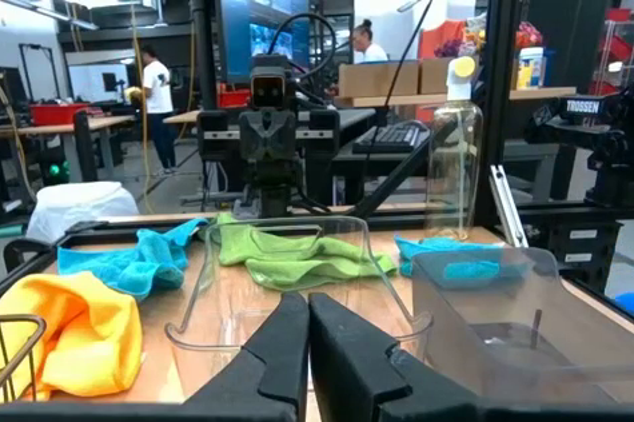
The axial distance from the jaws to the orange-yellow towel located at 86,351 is 9.4 inches.
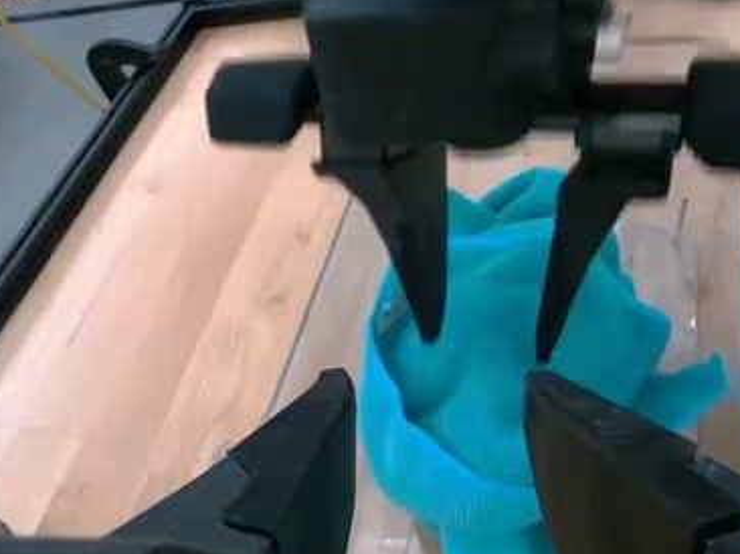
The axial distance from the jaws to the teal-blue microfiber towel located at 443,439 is 4.9 inches.
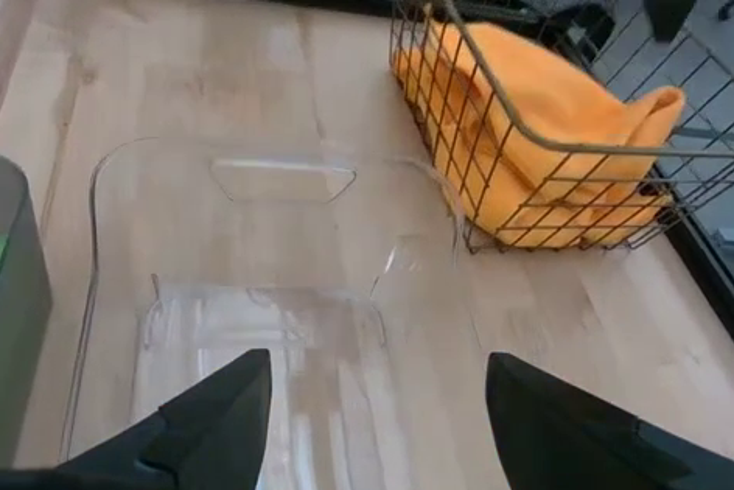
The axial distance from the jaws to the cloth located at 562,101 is 12.5 inches.
